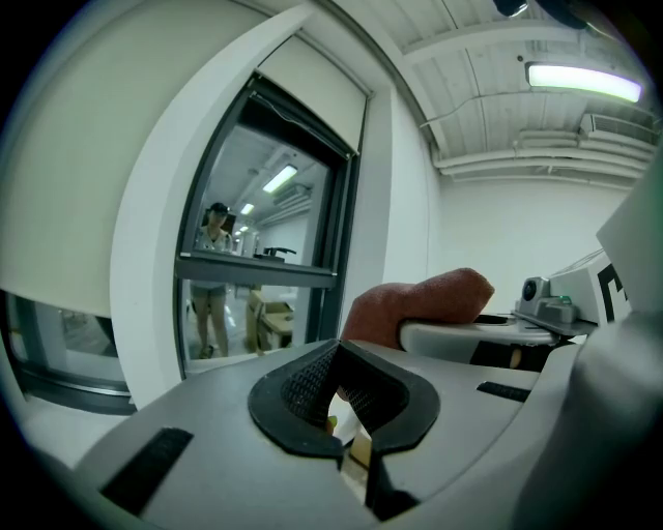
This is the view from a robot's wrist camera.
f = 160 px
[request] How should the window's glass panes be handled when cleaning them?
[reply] Wipe gently with a soft cloth.
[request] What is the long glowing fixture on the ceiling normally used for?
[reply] It is used to light up the room.
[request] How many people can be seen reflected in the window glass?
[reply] One person can be seen in the glass.
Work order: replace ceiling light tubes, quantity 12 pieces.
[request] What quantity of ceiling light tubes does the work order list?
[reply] 12 pieces
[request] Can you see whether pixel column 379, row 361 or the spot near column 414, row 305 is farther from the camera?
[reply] spot near column 414, row 305
